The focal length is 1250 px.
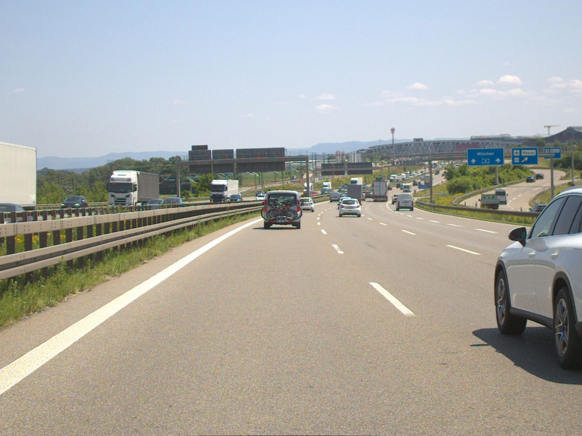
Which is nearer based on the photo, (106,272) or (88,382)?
(88,382)

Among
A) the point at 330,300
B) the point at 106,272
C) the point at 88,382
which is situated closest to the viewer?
the point at 88,382

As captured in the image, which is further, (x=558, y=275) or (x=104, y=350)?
(x=104, y=350)

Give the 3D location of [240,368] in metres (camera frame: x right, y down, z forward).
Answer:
(-0.45, 1.33, 11.12)

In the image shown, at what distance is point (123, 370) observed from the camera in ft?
35.9

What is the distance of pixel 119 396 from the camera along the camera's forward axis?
9.58m

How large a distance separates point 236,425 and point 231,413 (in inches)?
19.1

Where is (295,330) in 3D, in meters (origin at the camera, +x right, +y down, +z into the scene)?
(0.05, 1.29, 14.30)

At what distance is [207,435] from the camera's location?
26.1 ft

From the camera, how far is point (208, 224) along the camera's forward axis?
157ft

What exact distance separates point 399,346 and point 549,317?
1636 millimetres

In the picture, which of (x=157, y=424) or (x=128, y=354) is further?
(x=128, y=354)

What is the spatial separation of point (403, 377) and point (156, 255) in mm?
20054

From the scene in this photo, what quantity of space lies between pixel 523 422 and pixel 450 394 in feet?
4.00

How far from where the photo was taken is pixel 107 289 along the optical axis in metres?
20.2

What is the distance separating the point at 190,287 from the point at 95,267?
17.3ft

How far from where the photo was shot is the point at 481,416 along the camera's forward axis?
880cm

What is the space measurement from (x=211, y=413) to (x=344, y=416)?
93 cm

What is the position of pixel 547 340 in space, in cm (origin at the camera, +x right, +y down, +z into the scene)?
(253, 120, 1231)

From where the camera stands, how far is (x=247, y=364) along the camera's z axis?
1140 cm

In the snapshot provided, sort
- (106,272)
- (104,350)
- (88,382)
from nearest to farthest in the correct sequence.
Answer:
(88,382)
(104,350)
(106,272)

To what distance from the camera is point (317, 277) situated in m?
23.6

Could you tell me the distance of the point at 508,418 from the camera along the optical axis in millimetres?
8700
